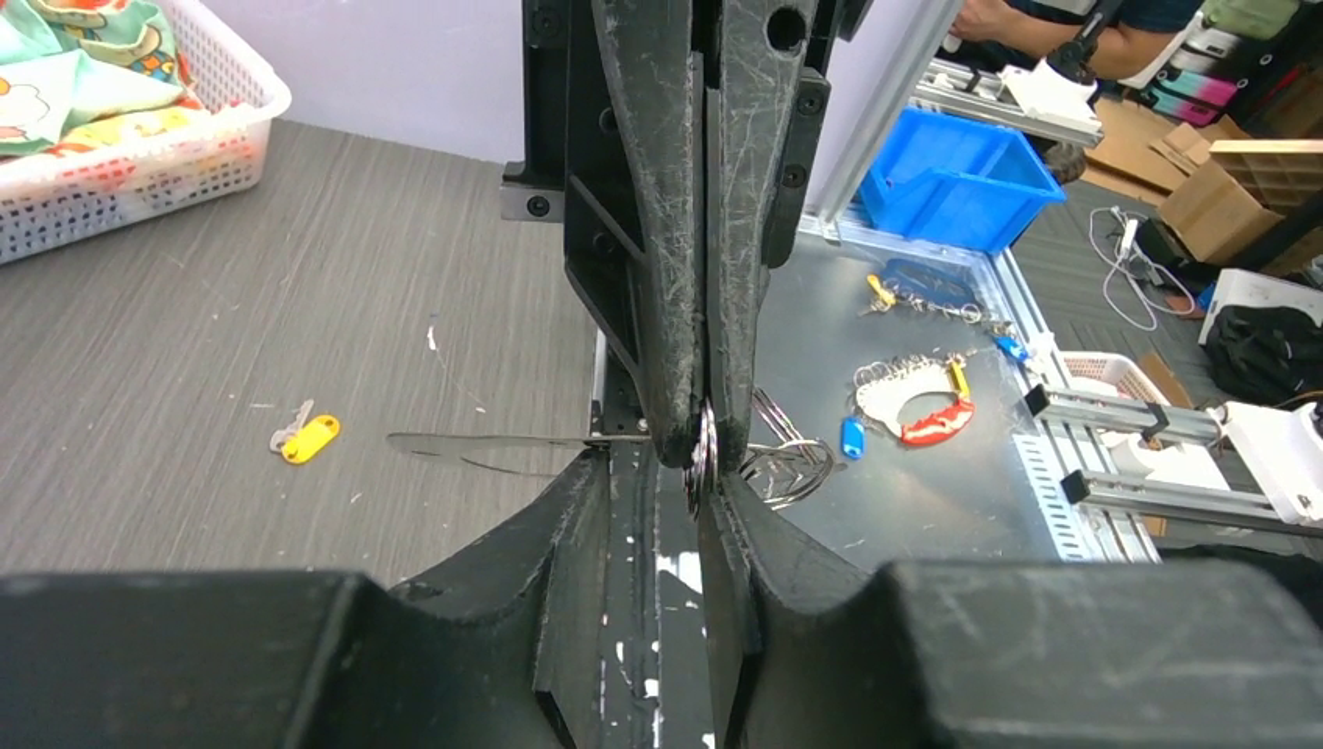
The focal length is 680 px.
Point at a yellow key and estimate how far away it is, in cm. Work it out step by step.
Pixel: (319, 433)
Edges: (288, 459), (335, 418)
Apparent size = √((335 − 288)² + (459 − 418)²) = 62 px
Actual size ≈ 4.6 cm
Depth = focal length × actual size / apparent size = 680 × 4.6 / 62 = 50.5 cm
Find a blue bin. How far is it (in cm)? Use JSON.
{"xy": [957, 188], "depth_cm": 85.7}
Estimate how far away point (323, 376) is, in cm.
56.7
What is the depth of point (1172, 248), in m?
2.838
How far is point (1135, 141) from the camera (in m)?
3.707
